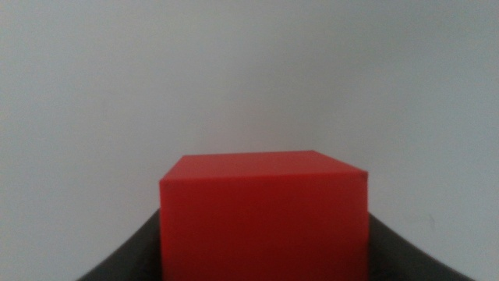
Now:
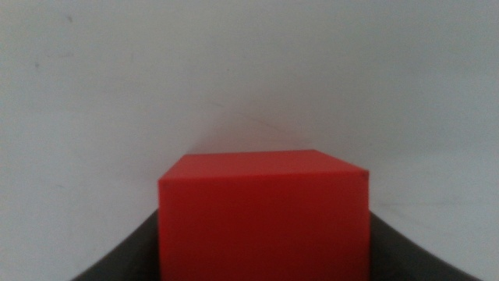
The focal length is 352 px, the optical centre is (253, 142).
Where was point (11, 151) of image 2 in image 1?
out of view
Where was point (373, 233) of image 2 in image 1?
on the gripper
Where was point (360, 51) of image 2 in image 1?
out of view
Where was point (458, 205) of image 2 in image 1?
out of view
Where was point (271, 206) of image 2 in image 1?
moved
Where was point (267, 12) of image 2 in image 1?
out of view
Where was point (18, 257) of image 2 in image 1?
out of view
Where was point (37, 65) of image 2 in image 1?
out of view
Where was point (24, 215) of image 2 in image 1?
out of view
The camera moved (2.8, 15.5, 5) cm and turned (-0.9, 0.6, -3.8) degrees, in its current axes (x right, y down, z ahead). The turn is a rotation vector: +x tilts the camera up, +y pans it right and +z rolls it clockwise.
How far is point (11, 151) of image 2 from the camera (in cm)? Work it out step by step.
Match in image 1: out of view, so can't triangulate
Depth ≈ 13.1 cm
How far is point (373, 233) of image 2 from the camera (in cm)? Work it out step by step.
Match in image 1: it moves with the camera, so can't triangulate
Depth ≈ 9.2 cm
